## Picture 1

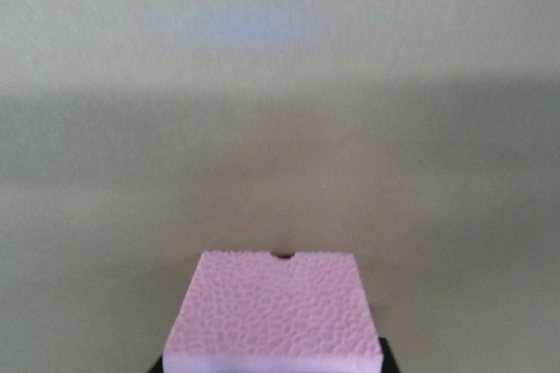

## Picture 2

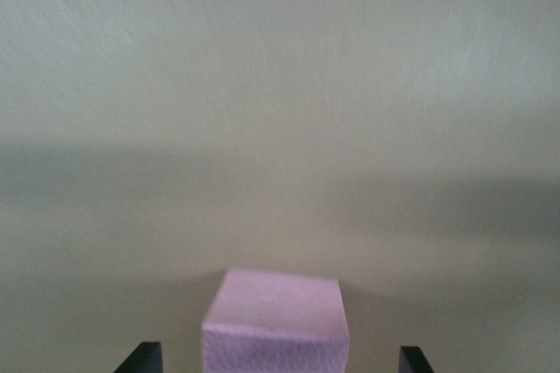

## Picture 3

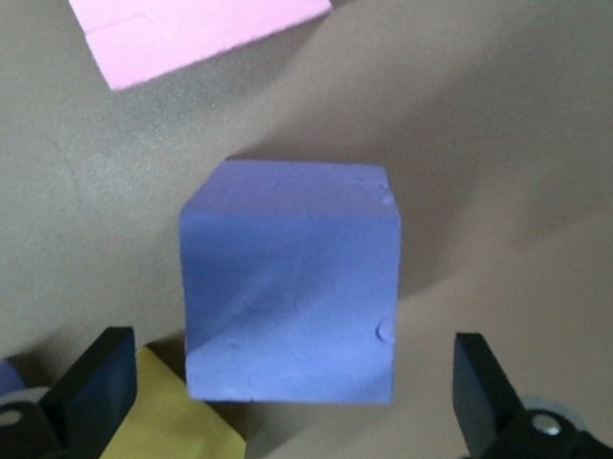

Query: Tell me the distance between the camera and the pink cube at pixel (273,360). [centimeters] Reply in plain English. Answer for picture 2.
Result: Its depth is about 16.1 centimetres.
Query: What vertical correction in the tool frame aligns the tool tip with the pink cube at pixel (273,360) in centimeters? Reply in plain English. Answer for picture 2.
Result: Just 0.4 centimetres up.
